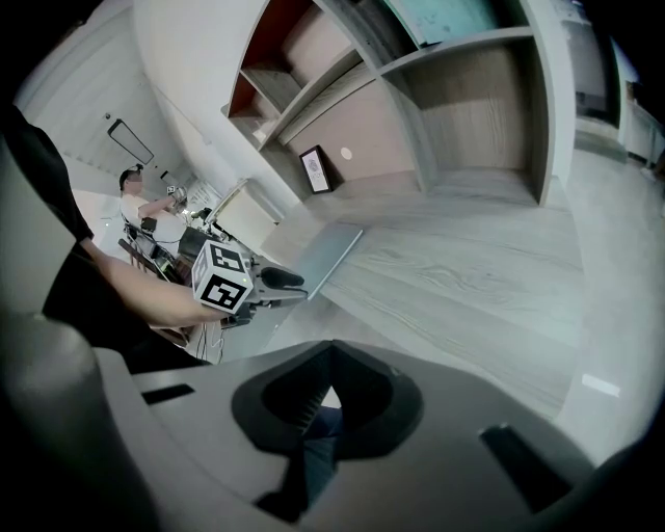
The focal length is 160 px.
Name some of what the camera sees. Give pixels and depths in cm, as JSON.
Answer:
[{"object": "notebook", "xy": [327, 255], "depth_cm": 39.4}]

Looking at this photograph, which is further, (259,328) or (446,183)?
(259,328)

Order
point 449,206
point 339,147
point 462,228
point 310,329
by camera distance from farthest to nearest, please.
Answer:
1. point 310,329
2. point 339,147
3. point 449,206
4. point 462,228

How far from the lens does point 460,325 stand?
162 millimetres

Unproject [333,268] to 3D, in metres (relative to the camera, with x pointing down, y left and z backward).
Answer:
(0.008, 0.000, -0.354)

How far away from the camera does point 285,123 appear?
43.9cm

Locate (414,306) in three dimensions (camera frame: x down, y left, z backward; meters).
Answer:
(0.061, -0.120, -0.215)

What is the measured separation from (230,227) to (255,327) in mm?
847

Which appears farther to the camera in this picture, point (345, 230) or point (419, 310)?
point (345, 230)

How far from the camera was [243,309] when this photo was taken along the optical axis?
0.756ft

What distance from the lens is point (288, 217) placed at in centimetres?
78.9

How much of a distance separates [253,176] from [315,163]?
0.94m

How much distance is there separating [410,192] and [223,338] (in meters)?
2.04

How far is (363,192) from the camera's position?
0.50 meters

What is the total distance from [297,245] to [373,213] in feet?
0.91

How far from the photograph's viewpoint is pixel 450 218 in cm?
25.4

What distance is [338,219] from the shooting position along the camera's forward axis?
48.1 centimetres

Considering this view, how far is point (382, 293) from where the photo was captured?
25.6 cm
